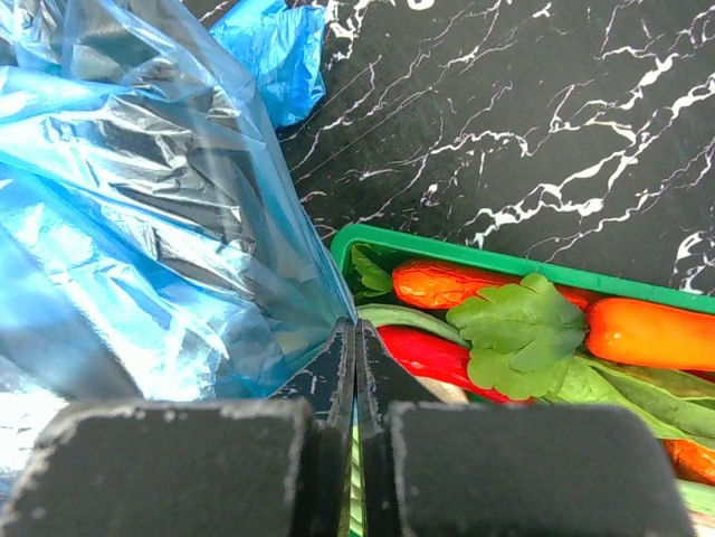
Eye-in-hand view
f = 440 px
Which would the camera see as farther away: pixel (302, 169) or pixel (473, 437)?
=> pixel (302, 169)
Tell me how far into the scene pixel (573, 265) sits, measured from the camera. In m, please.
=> 0.365 meters
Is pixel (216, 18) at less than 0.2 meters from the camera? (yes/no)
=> no
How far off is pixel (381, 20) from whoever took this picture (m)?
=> 0.349 meters
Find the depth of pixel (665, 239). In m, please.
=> 0.362 meters
